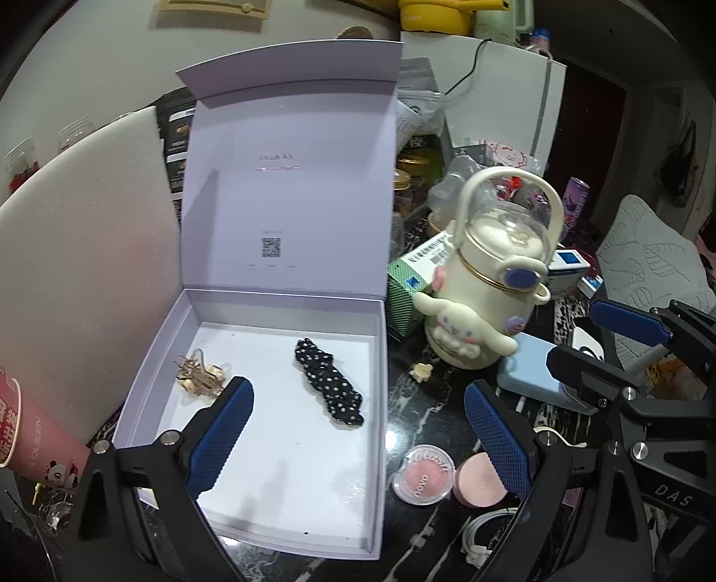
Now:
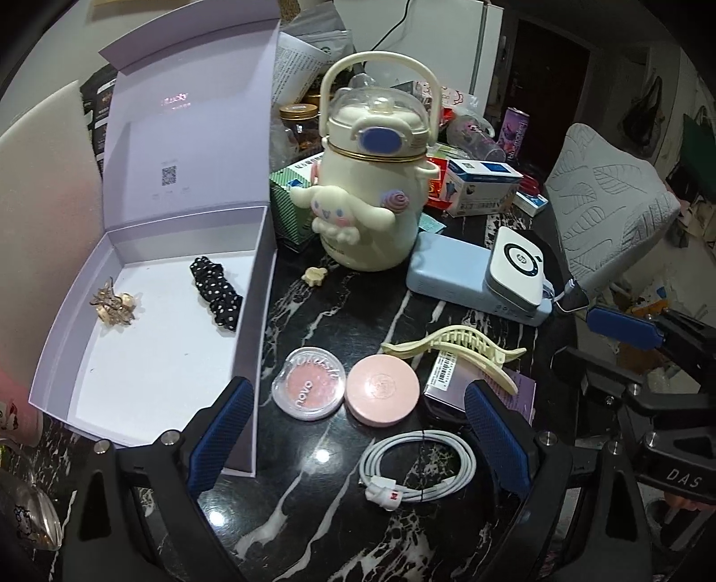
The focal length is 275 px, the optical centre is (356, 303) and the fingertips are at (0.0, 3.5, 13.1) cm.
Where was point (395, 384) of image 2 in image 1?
[495, 478]
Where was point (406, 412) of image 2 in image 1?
[500, 498]
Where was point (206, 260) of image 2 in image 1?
[313, 346]
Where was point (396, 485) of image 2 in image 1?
[487, 550]
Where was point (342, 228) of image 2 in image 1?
[466, 344]
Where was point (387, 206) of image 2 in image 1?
[509, 331]
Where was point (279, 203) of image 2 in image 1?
[393, 297]
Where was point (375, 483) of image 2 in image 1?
[473, 550]
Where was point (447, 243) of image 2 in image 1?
[533, 344]
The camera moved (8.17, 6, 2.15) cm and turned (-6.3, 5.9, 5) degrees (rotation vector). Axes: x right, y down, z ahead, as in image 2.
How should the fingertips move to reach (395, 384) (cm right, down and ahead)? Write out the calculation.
Match in image 1: (495, 478)
Lens distortion: too large to triangulate
Depth by eye ≈ 17.9 cm
Right of the camera ≈ 2.6 cm
Down from the camera ≈ 5.5 cm
Offset = (right, down, depth) - fingertips = (2.6, 5.5, 17.9) - (0.0, 3.5, 13.1) = (2.6, 2.0, 4.8) cm
Between the fingers? no
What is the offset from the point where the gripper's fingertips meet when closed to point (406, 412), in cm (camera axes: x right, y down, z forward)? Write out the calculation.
Match in image 1: (500, 498)
Lens distortion: too large to triangulate
Depth by eye ≈ 16.7 cm
Right of the camera ≈ 3.2 cm
Down from the camera ≈ 7.1 cm
Offset = (right, down, depth) - fingertips = (3.2, 7.1, 16.7) - (0.0, 3.5, 13.1) = (3.2, 3.6, 3.6) cm
Between the fingers? no
